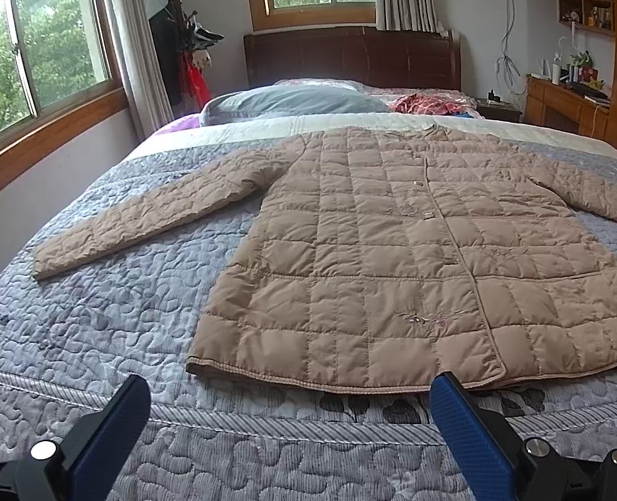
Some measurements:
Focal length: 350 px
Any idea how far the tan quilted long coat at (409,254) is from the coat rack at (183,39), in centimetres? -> 238 centimetres
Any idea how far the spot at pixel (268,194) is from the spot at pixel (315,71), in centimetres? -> 252 centimetres
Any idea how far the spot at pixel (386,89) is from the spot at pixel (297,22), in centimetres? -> 94 centimetres
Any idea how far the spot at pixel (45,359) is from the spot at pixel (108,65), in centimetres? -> 211 centimetres
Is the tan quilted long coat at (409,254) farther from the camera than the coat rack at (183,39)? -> no
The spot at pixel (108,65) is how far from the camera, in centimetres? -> 166 centimetres
